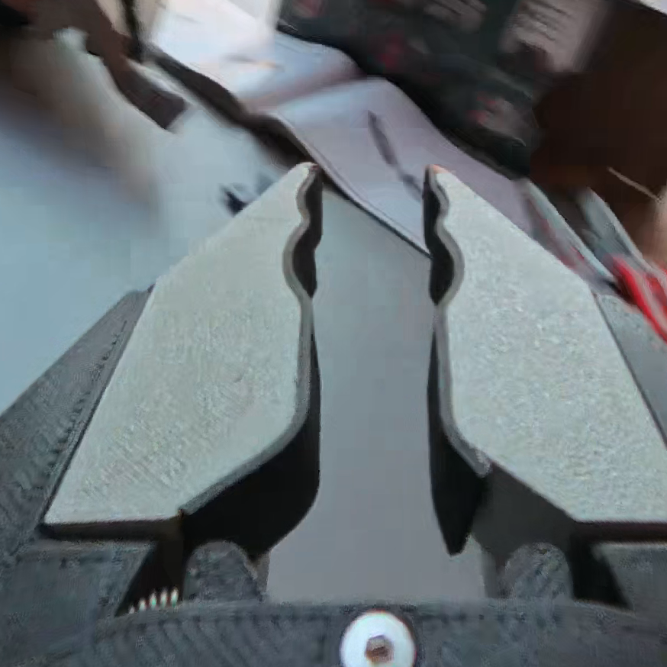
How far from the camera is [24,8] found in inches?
14.72

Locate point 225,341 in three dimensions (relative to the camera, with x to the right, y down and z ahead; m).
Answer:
(-0.015, 0.000, 0.088)

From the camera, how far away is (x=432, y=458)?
0.875ft

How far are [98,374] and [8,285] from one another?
0.219 metres

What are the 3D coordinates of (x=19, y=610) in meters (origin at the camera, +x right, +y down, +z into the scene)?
(-0.028, 0.024, 0.063)

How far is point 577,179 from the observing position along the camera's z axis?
1.442 feet

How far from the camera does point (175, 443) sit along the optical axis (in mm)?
76

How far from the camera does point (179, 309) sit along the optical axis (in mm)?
93

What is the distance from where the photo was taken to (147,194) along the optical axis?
0.331m

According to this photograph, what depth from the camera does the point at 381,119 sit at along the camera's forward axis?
16.64 inches

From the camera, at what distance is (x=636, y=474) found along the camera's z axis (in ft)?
0.229

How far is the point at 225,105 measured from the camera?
1.323 feet

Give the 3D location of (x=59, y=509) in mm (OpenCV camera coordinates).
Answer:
(-28, 17, 71)
